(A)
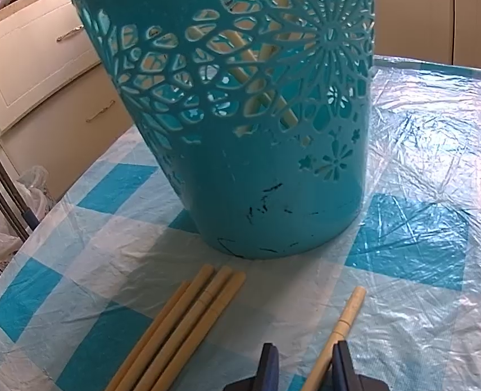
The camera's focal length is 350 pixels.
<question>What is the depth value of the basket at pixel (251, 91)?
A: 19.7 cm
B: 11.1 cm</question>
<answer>B: 11.1 cm</answer>
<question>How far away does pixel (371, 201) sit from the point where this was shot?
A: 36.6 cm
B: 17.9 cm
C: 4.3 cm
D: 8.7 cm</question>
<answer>B: 17.9 cm</answer>
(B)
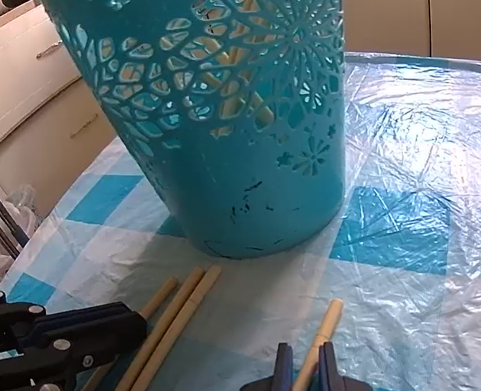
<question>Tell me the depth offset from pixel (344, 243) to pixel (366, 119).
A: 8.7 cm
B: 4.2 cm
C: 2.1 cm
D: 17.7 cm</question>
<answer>A: 8.7 cm</answer>
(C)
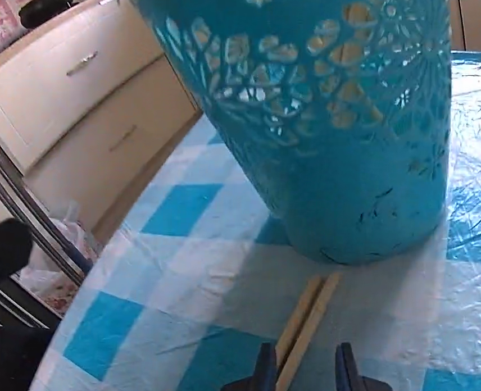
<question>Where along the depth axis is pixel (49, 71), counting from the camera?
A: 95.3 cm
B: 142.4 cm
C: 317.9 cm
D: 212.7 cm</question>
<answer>A: 95.3 cm</answer>
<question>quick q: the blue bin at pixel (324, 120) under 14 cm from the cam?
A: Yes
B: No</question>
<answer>A: Yes</answer>
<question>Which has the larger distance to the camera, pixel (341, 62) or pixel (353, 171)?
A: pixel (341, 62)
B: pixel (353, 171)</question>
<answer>B: pixel (353, 171)</answer>
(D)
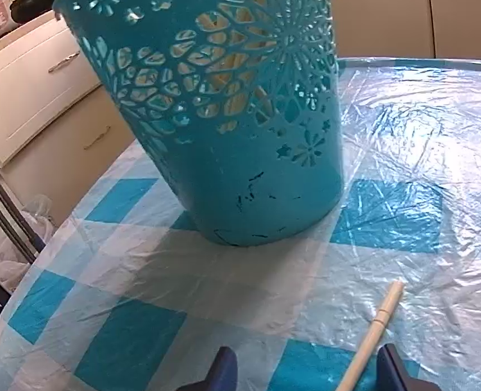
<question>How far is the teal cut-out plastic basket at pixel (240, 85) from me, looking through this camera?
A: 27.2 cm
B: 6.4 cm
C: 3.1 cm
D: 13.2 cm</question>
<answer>D: 13.2 cm</answer>
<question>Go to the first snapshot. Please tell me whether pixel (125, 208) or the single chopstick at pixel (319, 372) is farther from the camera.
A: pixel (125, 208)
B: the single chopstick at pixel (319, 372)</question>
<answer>A: pixel (125, 208)</answer>
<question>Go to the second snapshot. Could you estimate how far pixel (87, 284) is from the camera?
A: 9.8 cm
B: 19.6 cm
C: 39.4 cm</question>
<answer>B: 19.6 cm</answer>
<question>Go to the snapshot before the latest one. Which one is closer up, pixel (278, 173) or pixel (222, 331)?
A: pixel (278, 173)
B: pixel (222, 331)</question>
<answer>A: pixel (278, 173)</answer>
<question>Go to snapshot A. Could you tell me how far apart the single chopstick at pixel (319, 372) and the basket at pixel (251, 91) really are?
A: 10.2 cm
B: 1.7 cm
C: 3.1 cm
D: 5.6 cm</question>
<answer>A: 10.2 cm</answer>
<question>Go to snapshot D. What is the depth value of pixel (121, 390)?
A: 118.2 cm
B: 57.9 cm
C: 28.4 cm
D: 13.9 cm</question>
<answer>D: 13.9 cm</answer>
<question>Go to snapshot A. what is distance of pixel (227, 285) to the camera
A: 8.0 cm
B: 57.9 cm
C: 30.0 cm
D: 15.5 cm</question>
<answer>D: 15.5 cm</answer>
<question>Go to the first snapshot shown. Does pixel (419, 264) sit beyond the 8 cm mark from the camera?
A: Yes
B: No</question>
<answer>A: Yes</answer>
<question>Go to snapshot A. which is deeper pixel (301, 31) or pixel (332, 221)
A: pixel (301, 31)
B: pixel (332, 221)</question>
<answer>B: pixel (332, 221)</answer>
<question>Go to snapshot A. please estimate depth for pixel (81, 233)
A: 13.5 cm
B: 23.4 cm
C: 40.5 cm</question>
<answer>B: 23.4 cm</answer>
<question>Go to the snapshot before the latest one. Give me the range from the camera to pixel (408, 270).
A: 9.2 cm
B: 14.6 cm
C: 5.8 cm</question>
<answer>B: 14.6 cm</answer>
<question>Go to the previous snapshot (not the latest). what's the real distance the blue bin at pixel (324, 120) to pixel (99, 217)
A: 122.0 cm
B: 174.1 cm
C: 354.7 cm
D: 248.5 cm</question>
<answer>A: 122.0 cm</answer>
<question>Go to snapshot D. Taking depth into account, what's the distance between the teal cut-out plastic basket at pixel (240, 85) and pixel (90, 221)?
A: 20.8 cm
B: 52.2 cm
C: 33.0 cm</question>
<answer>A: 20.8 cm</answer>
